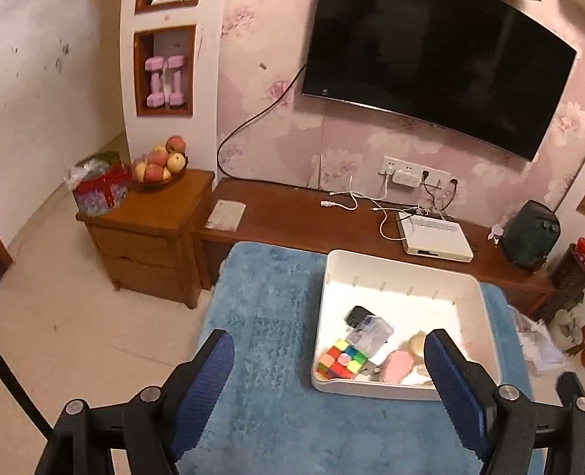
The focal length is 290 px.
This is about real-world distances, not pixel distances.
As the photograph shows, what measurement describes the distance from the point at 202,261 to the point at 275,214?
36.0 cm

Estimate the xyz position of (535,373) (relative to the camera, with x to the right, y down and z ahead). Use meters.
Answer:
(1.291, 0.722, 1.041)

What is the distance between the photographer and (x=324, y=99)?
1.061m

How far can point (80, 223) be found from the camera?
1540 mm

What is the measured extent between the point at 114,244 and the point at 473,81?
1.515m

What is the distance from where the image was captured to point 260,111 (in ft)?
3.698

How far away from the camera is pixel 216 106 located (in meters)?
1.128

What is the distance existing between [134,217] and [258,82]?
68.7cm

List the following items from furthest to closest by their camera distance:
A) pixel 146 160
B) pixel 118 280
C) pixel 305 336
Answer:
pixel 118 280, pixel 146 160, pixel 305 336

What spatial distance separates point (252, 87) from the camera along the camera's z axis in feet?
3.475

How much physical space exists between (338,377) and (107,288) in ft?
4.319

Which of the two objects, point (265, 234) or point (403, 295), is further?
point (265, 234)

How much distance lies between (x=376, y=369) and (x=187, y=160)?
1031 millimetres

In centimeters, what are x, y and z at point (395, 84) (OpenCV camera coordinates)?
(35.7, -56.9, 92.4)

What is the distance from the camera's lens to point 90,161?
34.37 inches

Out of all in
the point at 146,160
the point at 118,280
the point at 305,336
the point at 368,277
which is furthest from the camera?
the point at 118,280

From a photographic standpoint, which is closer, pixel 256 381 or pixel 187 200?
pixel 256 381

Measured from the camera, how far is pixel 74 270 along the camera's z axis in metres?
1.283

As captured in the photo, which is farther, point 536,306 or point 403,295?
point 536,306

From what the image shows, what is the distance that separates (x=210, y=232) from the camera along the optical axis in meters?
1.079

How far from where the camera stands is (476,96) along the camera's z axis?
87.4cm

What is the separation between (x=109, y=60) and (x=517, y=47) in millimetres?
2698

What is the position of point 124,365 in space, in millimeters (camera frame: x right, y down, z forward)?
(-711, 507, 984)
